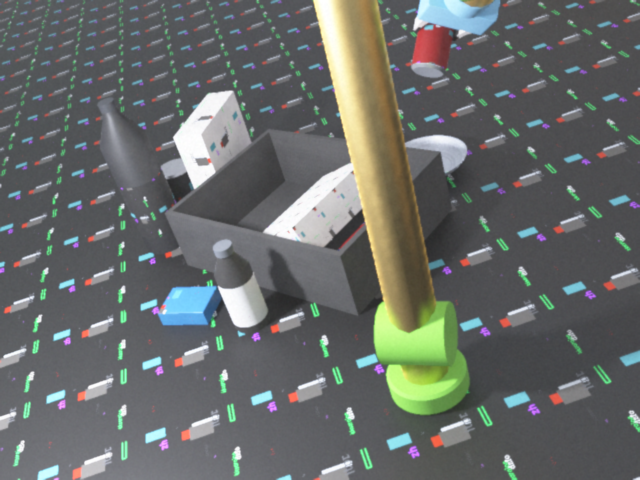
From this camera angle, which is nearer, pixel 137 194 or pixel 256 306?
pixel 256 306

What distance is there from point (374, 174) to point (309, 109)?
1.05 m

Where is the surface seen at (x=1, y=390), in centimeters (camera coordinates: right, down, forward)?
(-53.3, 25.2, 133.7)

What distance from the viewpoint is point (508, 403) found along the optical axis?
1037 mm

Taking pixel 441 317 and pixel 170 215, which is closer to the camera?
pixel 441 317

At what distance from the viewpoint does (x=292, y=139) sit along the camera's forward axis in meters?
1.56

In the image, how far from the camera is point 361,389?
3.692ft

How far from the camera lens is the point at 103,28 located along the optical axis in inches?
115.21

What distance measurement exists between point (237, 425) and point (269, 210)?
0.55m

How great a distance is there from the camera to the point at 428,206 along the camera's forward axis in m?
1.36

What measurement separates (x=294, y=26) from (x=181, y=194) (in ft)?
3.31

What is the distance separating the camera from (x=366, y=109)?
857 mm

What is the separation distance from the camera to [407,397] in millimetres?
1047

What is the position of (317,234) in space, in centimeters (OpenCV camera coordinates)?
(-0.4, -0.9, 130.4)

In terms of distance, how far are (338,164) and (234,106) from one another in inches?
10.01

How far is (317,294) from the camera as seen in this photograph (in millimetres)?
1290

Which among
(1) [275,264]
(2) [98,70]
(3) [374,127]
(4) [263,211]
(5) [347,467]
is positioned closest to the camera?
(3) [374,127]

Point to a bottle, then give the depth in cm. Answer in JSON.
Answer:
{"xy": [239, 289], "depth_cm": 123.8}
